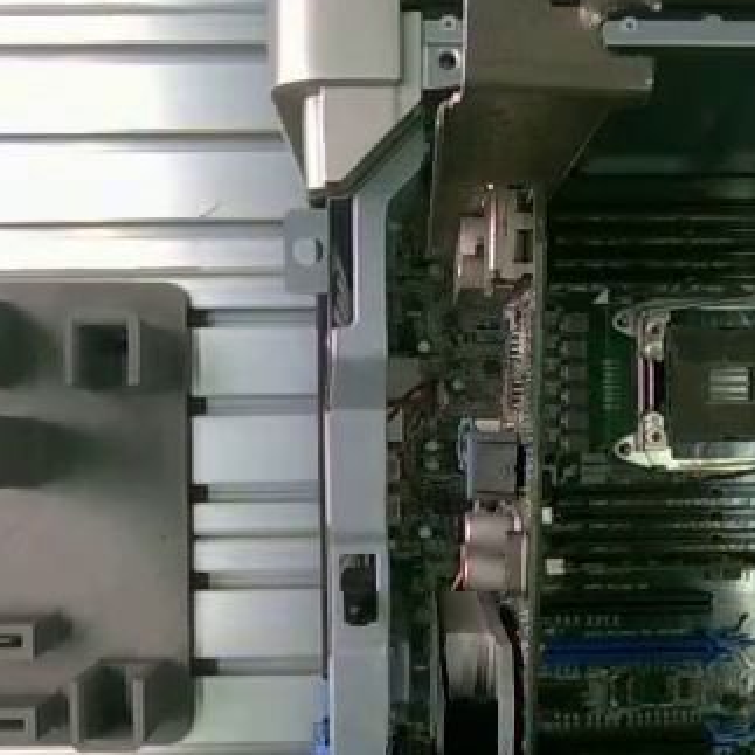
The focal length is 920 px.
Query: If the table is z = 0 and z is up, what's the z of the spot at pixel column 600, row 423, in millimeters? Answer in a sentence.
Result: It's 17mm up.
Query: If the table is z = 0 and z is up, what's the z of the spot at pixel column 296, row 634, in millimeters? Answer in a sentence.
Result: Its height is 0mm.
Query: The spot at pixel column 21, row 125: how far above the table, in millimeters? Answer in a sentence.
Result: Its height is 0mm.
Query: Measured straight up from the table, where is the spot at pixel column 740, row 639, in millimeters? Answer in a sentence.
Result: It's 16mm up.
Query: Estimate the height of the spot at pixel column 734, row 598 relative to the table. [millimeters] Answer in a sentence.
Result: Its height is 16mm.
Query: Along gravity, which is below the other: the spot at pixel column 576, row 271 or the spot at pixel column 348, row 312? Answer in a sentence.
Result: It's the spot at pixel column 576, row 271.
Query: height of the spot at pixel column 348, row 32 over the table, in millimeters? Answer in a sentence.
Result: It's 168mm up.
